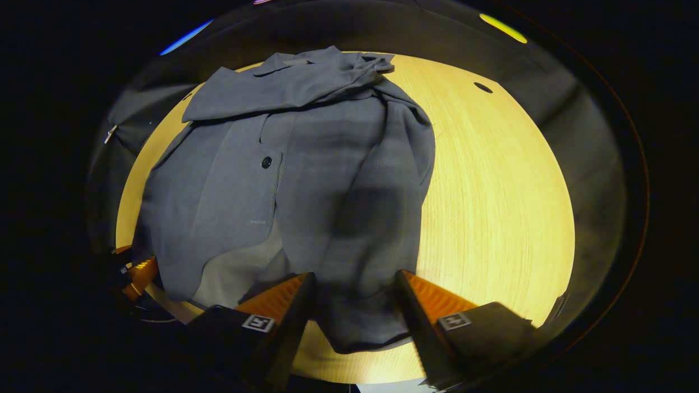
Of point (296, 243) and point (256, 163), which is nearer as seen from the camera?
point (296, 243)

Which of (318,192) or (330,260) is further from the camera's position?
(318,192)

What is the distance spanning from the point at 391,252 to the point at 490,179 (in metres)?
0.194

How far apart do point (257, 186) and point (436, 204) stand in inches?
7.74

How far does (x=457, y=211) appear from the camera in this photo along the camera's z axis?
18.0 centimetres

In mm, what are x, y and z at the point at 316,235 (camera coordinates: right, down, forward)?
(-29, 39, 153)

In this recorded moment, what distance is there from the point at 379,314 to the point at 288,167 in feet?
0.588

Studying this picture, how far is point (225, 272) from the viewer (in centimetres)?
13.2

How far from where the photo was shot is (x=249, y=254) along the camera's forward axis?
0.146m

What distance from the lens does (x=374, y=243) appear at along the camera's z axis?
137 millimetres

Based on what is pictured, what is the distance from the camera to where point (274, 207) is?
16.6cm

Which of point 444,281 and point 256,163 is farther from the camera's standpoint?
point 256,163

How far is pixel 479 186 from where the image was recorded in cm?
19.1

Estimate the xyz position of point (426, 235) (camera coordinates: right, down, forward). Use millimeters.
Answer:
(80, 45, 170)

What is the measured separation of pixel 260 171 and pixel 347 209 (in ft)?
0.368

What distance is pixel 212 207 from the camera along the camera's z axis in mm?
164

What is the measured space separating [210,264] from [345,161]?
0.192 meters

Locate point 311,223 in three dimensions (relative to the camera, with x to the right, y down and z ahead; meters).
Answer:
(-0.034, 0.027, 0.158)

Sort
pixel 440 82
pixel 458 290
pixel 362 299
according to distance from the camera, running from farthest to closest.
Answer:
pixel 440 82 → pixel 458 290 → pixel 362 299

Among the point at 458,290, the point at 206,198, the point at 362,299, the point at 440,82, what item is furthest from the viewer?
the point at 440,82

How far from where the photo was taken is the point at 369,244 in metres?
0.138

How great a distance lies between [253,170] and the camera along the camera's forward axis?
0.185m

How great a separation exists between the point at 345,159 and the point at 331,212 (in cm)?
6.3
